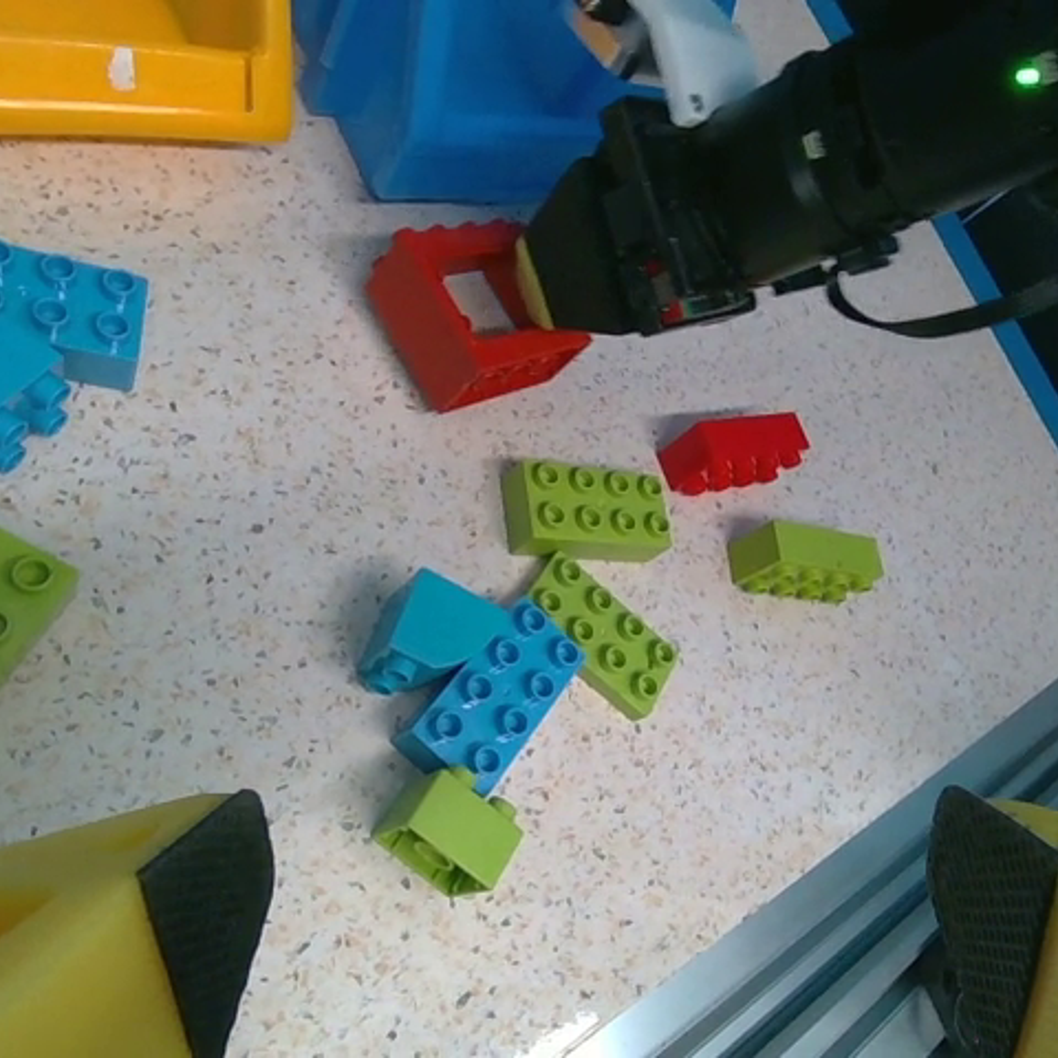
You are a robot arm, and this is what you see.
Cropping in from just one edge, from which edge, top or bottom, would the red lego at (719, 452) survive longer than the lime green lego at (627, 666)?
=> Bottom.
Would moving the gripper leftward in the image take it from the red lego at (719, 452) toward the blue brick at (481, 721)?
=> Yes.
Is the blue brick at (481, 721) the wrong answer to 'which is more to the right in this image, the blue brick at (481, 721) or the red lego at (719, 452)?'
=> Yes.
